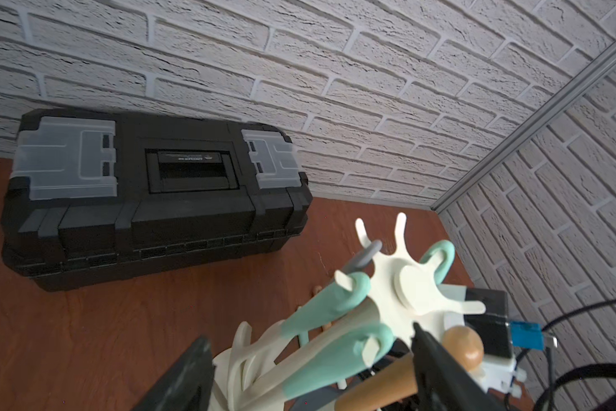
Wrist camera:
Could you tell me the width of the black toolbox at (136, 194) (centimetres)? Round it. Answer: 24 centimetres or so.
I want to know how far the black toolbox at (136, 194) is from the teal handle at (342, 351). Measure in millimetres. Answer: Looks like 333 millimetres.
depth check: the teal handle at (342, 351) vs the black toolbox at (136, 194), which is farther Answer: It would be the black toolbox.
